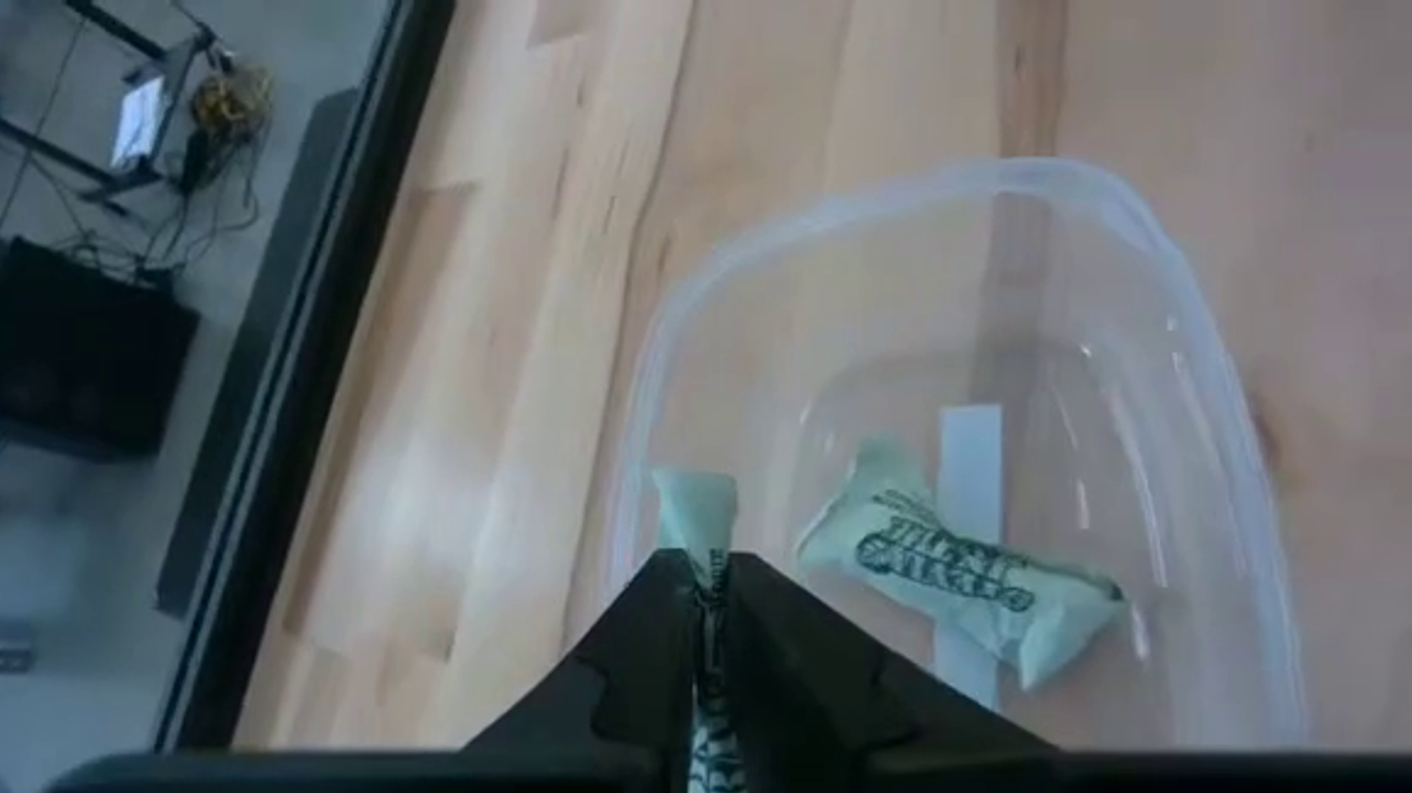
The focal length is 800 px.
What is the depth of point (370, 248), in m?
0.307
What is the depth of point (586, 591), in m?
0.208
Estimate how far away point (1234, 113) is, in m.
0.151
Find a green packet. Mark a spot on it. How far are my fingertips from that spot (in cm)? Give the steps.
Where the fingertips would meet: pixel (709, 586), depth ≈ 11.0 cm
Green packet: pixel (1029, 608), depth ≈ 13.7 cm
Forward = object depth - fingertip depth = 13.7 - 11.0 = 2.7 cm
Right of the fingertips ≈ 5.8 cm
Down from the fingertips ≈ 0.9 cm
Distance = √(forward² + right² + down²) = √(2.7² + 5.8² + 0.9²) = 6.5 cm
